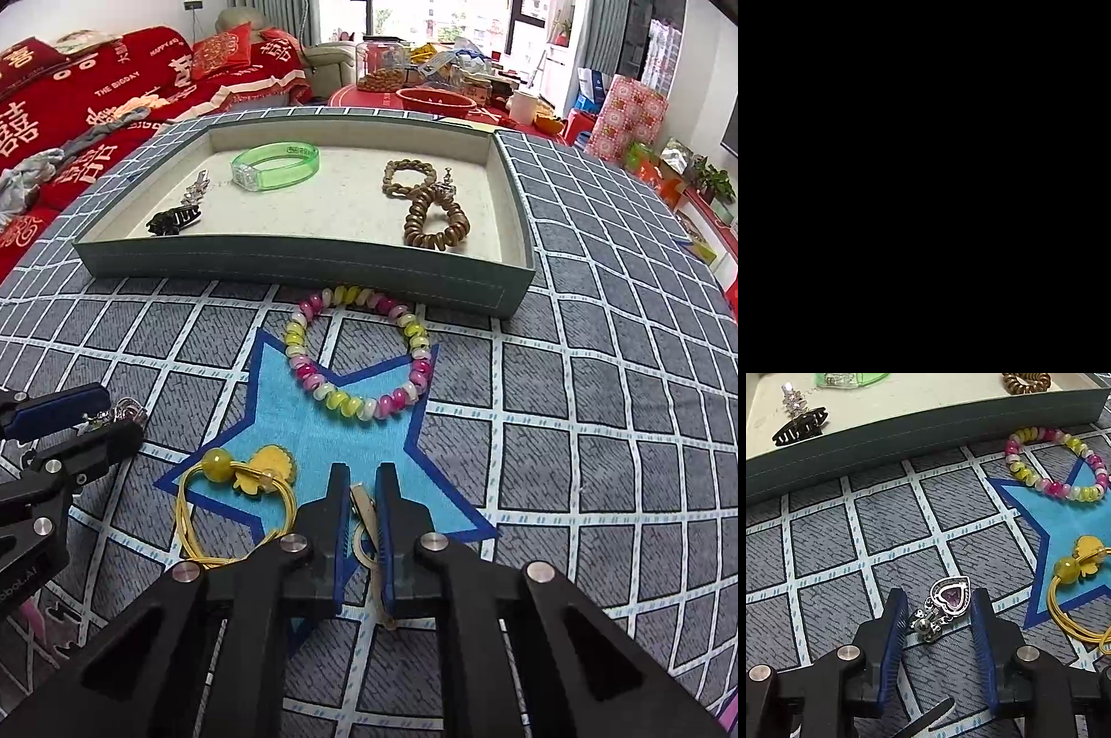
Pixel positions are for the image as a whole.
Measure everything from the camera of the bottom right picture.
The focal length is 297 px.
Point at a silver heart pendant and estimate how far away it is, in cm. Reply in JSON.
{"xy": [943, 608], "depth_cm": 12.4}
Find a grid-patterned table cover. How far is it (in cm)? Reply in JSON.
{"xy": [821, 558], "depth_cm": 14.1}
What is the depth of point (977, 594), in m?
0.116
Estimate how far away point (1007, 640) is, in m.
0.087
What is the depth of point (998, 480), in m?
0.173
